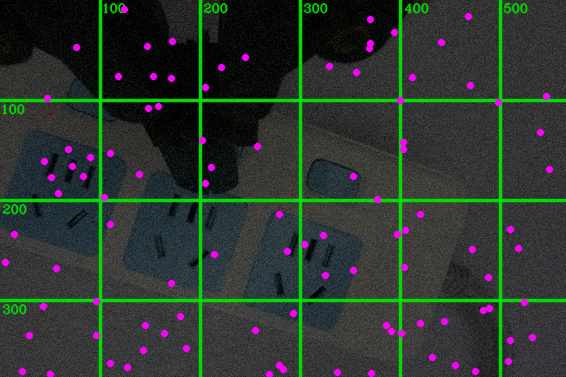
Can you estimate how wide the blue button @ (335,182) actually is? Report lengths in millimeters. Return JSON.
{"estimate_mm": 11}
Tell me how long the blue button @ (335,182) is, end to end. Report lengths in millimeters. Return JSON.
{"estimate_mm": 19}
